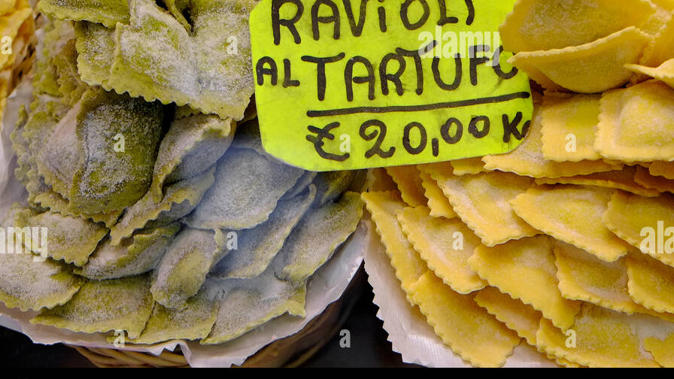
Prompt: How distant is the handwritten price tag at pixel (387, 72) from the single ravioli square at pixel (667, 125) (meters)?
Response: The distance is about 0.130 metres.

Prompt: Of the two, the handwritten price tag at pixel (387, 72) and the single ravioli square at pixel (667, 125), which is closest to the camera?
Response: Looks like the single ravioli square.

